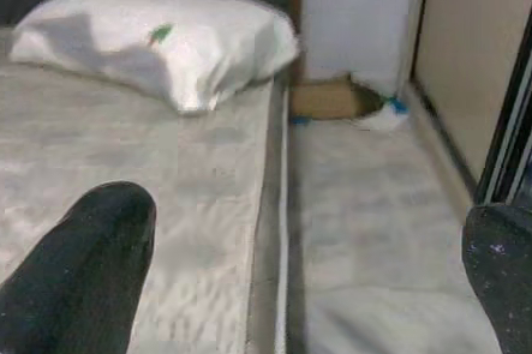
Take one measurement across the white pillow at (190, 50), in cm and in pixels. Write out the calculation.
Actual span ≈ 63.9 cm
Edge pixels: (15, 26), (287, 64)
Span in pixels = √((287 − 15)² + (64 − 26)²) = 275 px
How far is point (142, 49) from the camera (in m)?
0.954
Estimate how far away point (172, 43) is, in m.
0.935
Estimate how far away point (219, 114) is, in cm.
93.1
